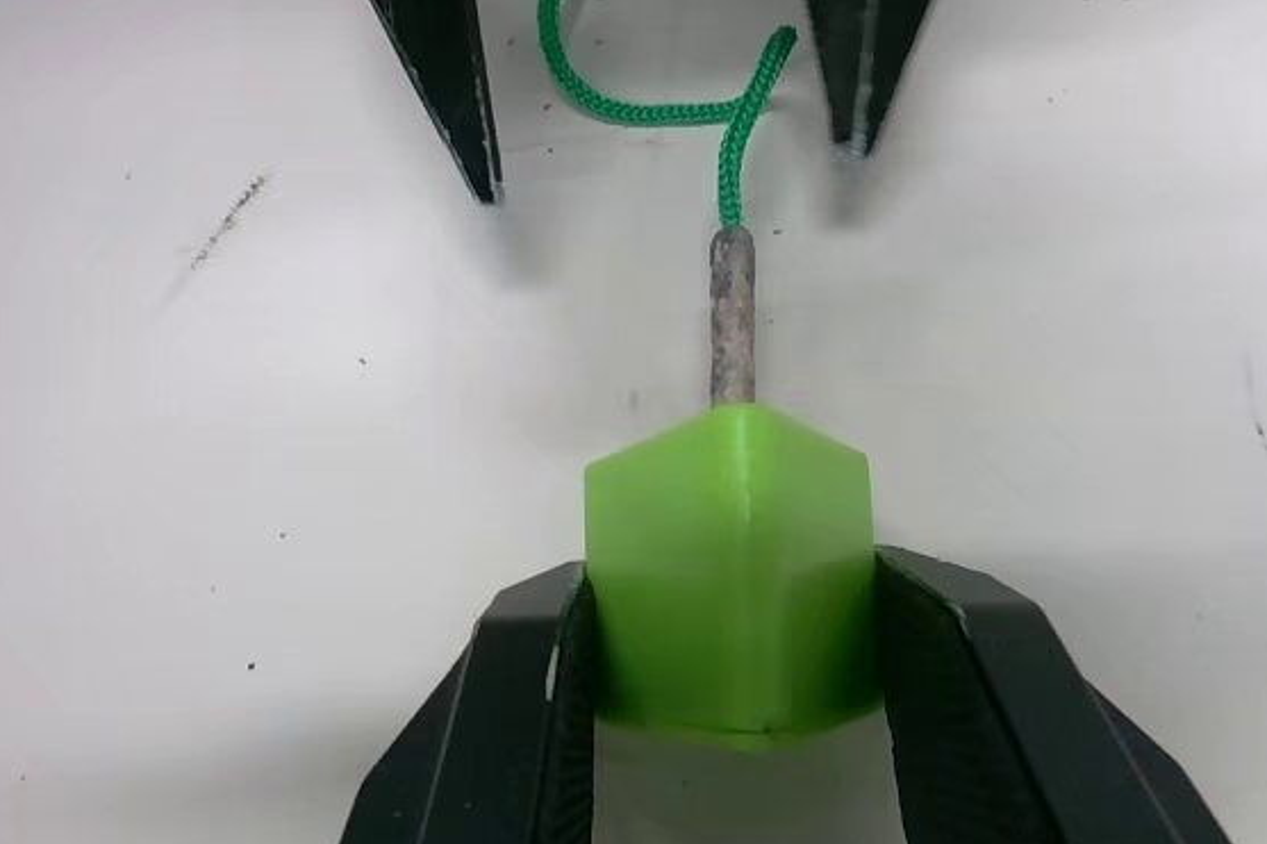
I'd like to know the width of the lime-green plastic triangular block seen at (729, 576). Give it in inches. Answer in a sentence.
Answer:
In reality, the lime-green plastic triangular block seen at (729, 576) is 1.2 inches wide.
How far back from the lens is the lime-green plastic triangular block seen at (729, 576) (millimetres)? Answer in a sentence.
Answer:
The distance between the lens and the lime-green plastic triangular block seen at (729, 576) is 78 millimetres.
